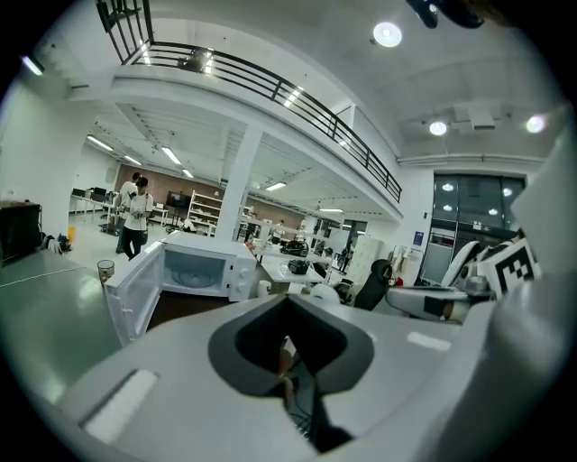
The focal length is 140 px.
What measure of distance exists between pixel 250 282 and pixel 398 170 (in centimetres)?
605.2

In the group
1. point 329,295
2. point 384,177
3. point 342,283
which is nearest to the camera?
point 329,295

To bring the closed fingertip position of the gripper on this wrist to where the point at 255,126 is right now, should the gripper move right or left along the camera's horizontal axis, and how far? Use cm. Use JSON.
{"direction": "left", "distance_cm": 39.4}

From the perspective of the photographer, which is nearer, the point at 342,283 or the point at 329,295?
the point at 329,295

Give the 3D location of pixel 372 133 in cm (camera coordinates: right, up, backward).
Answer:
(247.5, 279.1, -304.7)

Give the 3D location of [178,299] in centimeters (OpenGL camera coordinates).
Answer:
(-46.7, -29.5, -45.7)

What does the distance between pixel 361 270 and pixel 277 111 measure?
509.6cm

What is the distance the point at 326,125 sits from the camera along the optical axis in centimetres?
207.0

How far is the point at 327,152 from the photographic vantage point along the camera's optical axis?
1952 mm

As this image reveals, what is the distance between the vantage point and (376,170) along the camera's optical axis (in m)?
3.01

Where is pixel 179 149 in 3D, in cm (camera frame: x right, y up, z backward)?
(-293.1, 223.7, -283.1)

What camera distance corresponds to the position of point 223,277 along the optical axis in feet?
1.90

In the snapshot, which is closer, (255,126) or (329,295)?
(329,295)

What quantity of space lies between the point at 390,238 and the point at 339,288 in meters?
4.39

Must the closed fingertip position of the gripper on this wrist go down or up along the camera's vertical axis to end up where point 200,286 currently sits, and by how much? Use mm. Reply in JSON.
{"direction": "down", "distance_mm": 214}

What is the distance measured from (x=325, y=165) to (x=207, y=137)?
235.7 centimetres

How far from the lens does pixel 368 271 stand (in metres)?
4.24

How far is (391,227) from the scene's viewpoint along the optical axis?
4204mm

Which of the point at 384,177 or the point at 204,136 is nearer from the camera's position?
the point at 204,136

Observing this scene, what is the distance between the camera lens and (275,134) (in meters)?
1.55

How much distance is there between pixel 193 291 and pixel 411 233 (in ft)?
17.75

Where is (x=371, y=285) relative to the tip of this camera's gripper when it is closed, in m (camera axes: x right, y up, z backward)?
(0.698, -0.402, -0.868)

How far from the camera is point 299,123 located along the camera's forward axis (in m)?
1.57

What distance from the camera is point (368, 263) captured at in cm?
432.2

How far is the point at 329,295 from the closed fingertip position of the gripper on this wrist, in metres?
0.92

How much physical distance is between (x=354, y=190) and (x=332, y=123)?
1.43m

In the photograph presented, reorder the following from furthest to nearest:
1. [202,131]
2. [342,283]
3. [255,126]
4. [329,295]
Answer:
1. [202,131]
2. [255,126]
3. [342,283]
4. [329,295]
